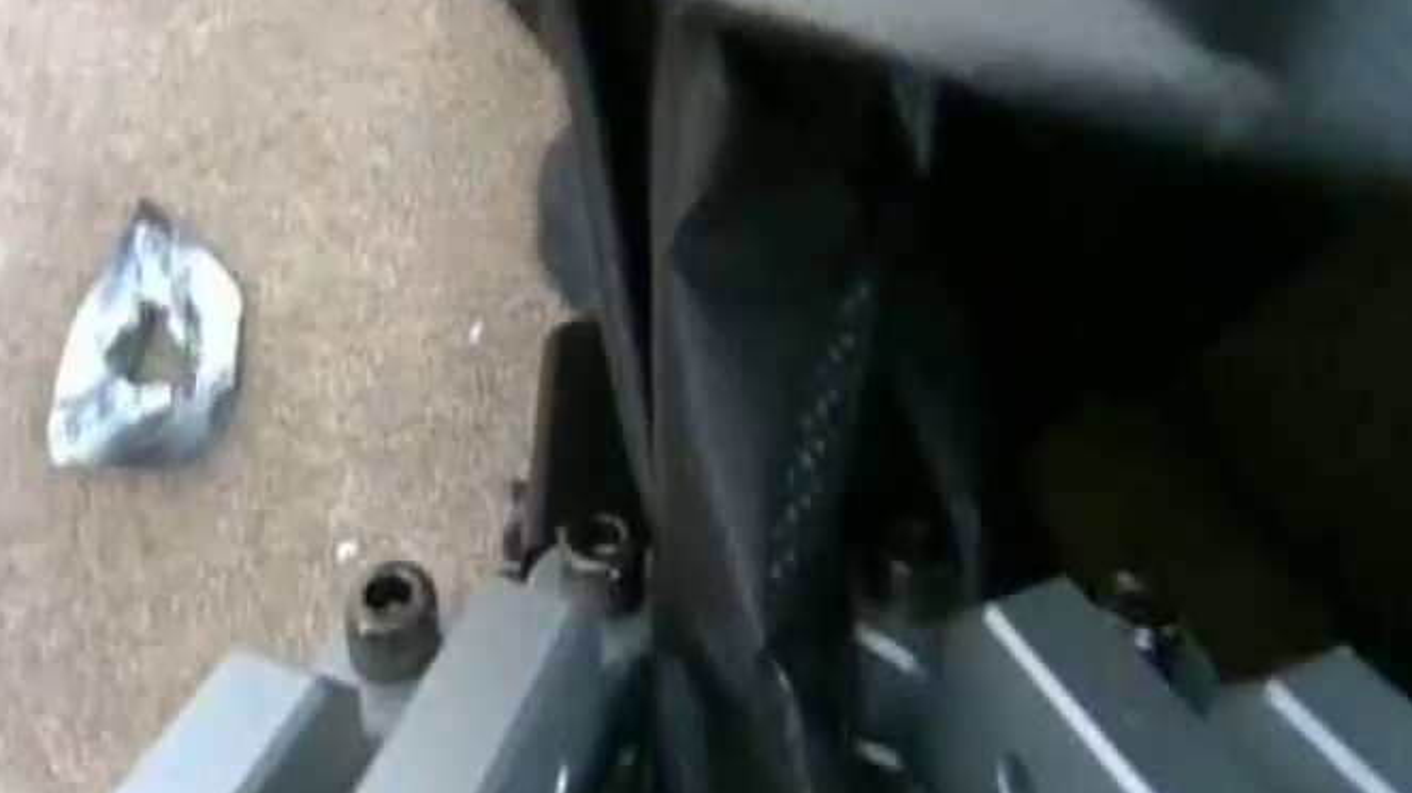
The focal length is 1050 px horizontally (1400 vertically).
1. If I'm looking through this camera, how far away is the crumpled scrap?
Around 0.314 m.
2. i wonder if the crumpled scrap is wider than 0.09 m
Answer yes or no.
No.
